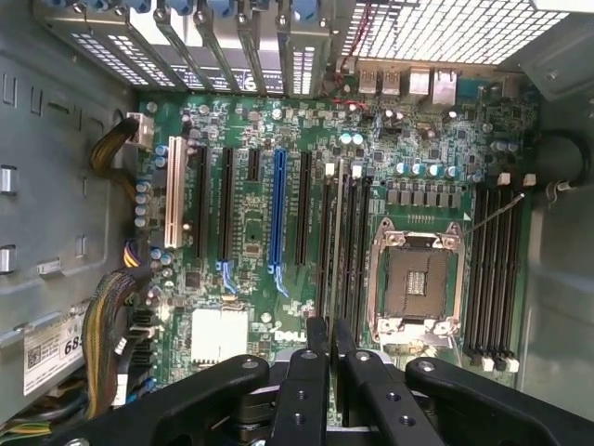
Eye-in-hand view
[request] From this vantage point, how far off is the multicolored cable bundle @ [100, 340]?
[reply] 21.6 centimetres
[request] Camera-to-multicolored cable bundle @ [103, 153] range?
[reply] 22.3 centimetres
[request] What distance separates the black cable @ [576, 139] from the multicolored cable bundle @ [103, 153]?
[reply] 31.5 centimetres
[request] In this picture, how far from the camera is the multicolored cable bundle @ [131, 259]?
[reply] 25.9 centimetres
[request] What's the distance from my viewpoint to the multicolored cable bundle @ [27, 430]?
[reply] 22.8 centimetres
